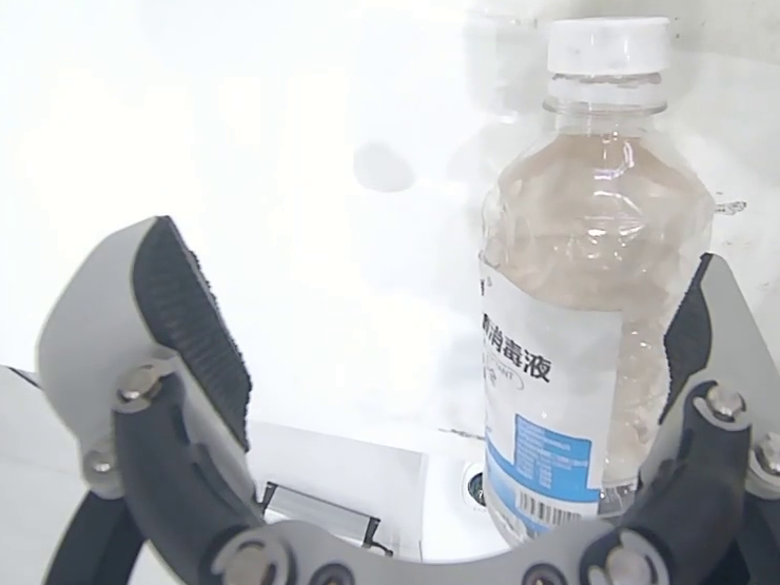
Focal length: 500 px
Suppose the image is cut in two down the middle and only the right piece is saved. Is the white cap located at (601, 44) in the saved piece?

yes

Reading the photo row by row from the top, which of the white cap located at (601, 44) or the bottle located at (596, 227) would you reach first?

the white cap

If you index the photo as a matrix with rows counted from the top, does the white cap located at (601, 44) sit in an earlier row than the bottle located at (596, 227)?

yes

Of left or right, which half of the picture lacks the white cap located at (601, 44)?

left

